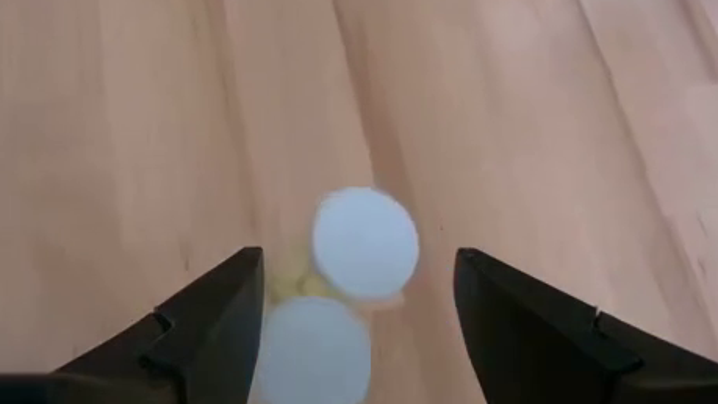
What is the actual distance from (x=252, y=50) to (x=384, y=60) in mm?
57

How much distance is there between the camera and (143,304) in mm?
156

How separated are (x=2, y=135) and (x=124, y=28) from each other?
0.058 meters

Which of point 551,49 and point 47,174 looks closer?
point 47,174

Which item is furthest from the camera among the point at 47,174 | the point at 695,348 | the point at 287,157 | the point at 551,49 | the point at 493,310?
the point at 551,49

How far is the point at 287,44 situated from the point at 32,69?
0.309 ft

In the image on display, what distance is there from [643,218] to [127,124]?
0.226 m

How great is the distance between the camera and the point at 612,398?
6.3 centimetres

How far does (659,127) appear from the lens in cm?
26.5

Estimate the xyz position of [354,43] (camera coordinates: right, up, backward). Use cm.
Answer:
(-0.2, 6.8, -21.4)

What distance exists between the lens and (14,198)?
151 mm

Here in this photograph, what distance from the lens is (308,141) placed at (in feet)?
0.634

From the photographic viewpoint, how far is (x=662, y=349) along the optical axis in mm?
68

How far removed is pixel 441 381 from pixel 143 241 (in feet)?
0.375

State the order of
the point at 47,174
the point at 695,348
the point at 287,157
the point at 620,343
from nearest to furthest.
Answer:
the point at 620,343 < the point at 47,174 < the point at 287,157 < the point at 695,348

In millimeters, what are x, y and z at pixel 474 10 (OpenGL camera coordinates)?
(55, 93, -245)

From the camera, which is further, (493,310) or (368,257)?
(368,257)

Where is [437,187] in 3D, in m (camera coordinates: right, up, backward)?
(0.031, 0.006, -0.208)

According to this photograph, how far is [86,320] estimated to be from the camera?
0.149 meters

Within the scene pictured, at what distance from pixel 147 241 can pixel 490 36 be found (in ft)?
0.590

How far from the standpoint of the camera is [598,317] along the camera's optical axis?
0.255ft

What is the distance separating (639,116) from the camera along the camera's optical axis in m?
0.262

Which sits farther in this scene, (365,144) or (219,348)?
(365,144)
